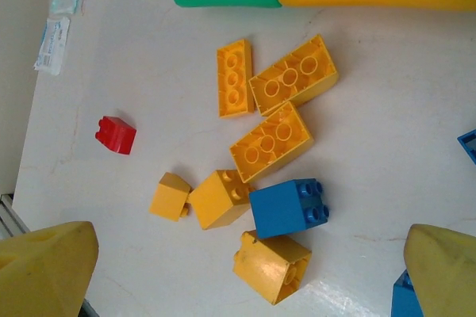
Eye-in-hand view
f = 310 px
Input: If someone at the camera is told to take the rightmost of the two, which do they pick, the blue brick at (405, 304) or the yellow brick at (272, 265)?
A: the yellow brick
B: the blue brick
Output: B
Input: A point further along the ray from the blue lego at (285, 208) past the blue brick at (405, 304) lies on which side of the blue brick at (405, 304), right or left?
A: left
B: right
Output: B
Input: If you slide a card upward over the picture from the bottom, which of the yellow brick at (272, 265) or the blue lego at (285, 208) disappears sooner?
A: the blue lego
B: the yellow brick
Output: B
